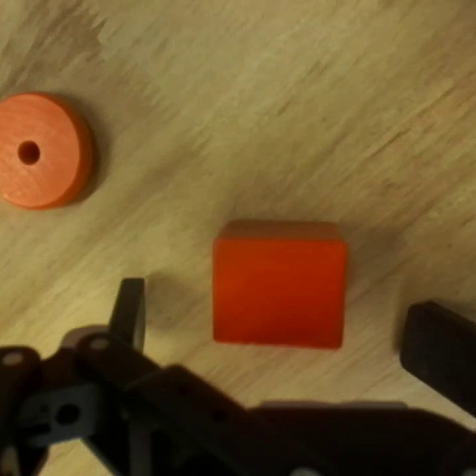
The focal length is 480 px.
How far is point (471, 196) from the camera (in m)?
0.14
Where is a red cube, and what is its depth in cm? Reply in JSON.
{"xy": [279, 292], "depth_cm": 12.1}
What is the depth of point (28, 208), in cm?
15.7
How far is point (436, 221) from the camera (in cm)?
14.2
